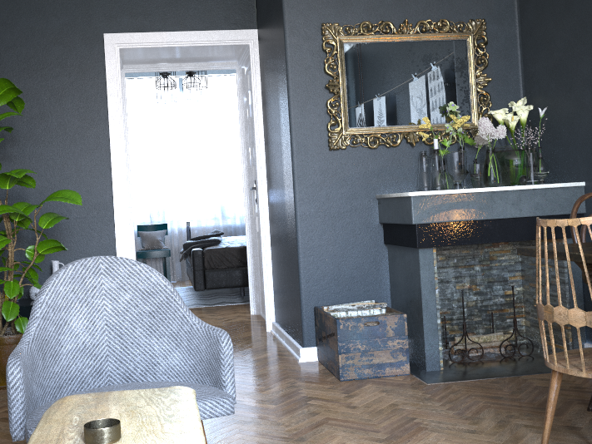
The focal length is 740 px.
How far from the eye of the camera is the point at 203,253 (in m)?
7.23

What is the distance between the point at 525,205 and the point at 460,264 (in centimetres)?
68

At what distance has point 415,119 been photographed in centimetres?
456

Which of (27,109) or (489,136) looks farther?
(27,109)

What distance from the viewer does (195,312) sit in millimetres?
6842

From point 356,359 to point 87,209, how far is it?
2.45 meters

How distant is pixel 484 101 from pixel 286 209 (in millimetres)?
1414

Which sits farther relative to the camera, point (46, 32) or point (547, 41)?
point (46, 32)

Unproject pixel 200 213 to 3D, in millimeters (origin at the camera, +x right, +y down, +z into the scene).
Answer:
(-1299, -119, 9954)

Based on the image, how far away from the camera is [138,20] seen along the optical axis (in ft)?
17.6

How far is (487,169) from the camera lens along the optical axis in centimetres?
433

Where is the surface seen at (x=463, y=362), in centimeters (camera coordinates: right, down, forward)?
(93, 78, 419)

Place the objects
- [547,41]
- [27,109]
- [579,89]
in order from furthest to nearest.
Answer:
[27,109] > [547,41] > [579,89]

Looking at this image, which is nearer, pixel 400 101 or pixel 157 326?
pixel 157 326

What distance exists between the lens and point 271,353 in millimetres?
4732

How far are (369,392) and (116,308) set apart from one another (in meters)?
1.70

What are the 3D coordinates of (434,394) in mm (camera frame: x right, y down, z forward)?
(653, 819, 3568)

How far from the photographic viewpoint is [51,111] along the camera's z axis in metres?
5.27

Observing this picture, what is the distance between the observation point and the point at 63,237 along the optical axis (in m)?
5.29

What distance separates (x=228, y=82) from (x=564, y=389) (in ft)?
24.0

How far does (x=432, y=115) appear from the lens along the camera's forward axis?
4.58 meters

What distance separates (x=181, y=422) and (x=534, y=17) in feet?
12.8

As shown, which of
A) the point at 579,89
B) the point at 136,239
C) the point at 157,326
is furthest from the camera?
the point at 136,239
